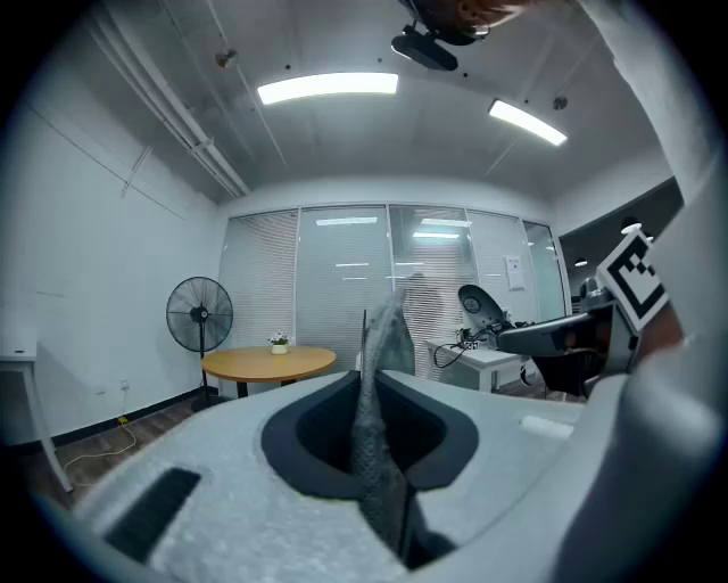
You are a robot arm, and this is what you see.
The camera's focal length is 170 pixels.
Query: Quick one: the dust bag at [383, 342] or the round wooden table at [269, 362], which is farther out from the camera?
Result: My answer is the round wooden table.
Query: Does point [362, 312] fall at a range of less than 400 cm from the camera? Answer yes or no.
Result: Yes.
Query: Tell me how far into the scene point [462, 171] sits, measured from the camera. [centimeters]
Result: Its depth is about 221 cm.
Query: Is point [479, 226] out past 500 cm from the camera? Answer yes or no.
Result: No.
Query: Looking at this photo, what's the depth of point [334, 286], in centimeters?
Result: 187 cm or so.
